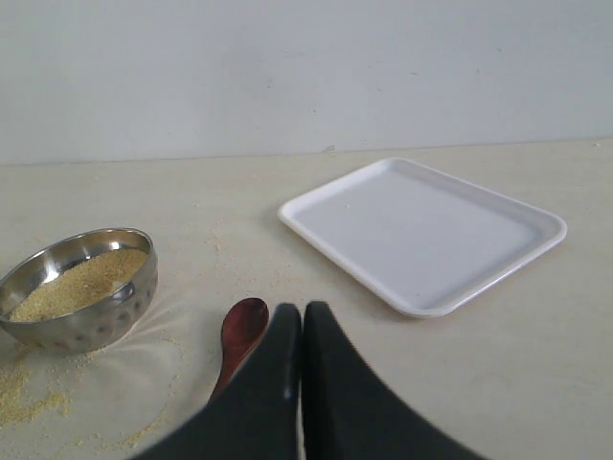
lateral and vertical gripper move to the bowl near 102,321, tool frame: left 159 mm, then down 146 mm
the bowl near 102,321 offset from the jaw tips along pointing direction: 228 mm
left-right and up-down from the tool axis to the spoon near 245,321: left 47 mm, then down 158 mm
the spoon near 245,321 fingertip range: 295 mm
